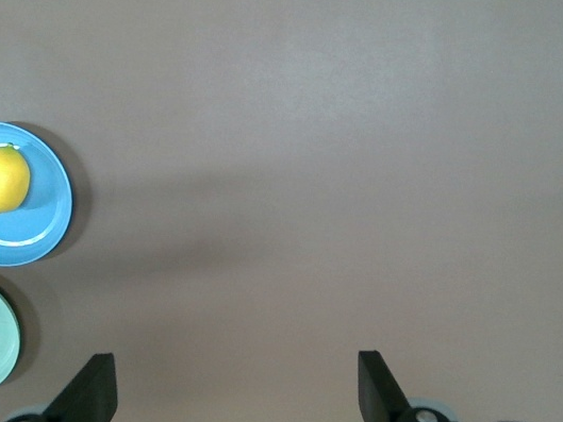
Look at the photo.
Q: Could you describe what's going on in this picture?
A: A mostly bare, plain surface is seen from above, with a plate holding a fruit cut off by the left edge and part of another round dish below it. Two dark gripper fingers reach in from the bottom of the view. Soft shadows fall across the surface, and most of it is empty.
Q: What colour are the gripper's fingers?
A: Black
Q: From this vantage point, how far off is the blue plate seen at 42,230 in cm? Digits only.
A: 56.2
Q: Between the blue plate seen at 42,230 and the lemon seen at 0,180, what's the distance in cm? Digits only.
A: 9.5
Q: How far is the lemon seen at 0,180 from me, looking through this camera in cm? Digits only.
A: 49.4
